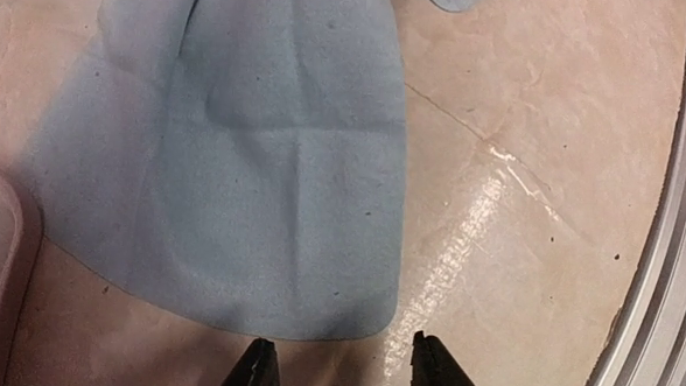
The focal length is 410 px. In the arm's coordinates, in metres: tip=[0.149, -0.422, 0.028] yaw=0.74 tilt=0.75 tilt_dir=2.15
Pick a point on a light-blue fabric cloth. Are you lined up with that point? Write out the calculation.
Light-blue fabric cloth: pixel (214, 161)
Going straight down, the gripper lands at: (334, 341)
Gap right in the picture ~ -0.037 m
Gap up in the picture ~ 0.054 m
Picture right, in the arm's axes = (cos(yaw), sin(yaw)) = (cos(0.74), sin(0.74)) = (0.738, 0.674)
Picture up, in the arm's axes = (-sin(yaw), cos(yaw)) = (-0.674, 0.738)
Move = gap right * picture right + gap up * picture up = -0.037 * (0.738, 0.674) + 0.054 * (-0.674, 0.738) = (-0.064, 0.015) m
Goal = tip + move = (0.149, -0.422) + (-0.064, 0.015) = (0.085, -0.407) m
Length of the move = sqrt((-0.064)**2 + 0.015**2) = 0.066 m
Lined up (within 0.02 m)? 0.066 >= 0.02, so no
